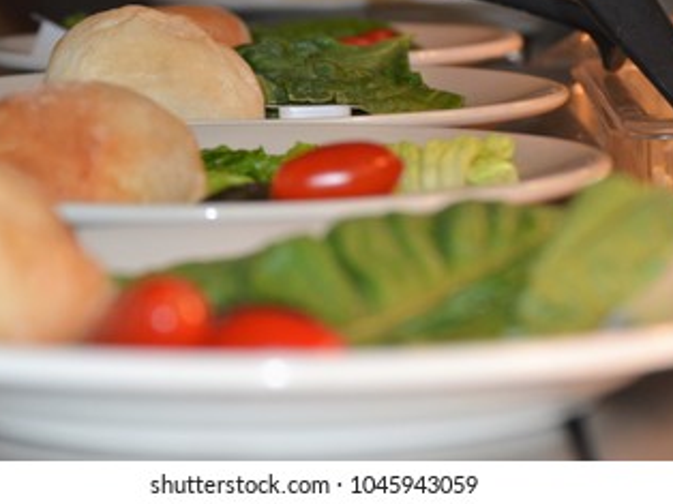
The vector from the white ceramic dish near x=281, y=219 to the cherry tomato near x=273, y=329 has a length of 110 millimetres.
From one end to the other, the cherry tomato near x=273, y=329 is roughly 35 millimetres.
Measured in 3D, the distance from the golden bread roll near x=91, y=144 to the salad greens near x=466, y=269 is 163 millimetres.
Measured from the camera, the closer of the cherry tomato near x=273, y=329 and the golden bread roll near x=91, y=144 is the cherry tomato.
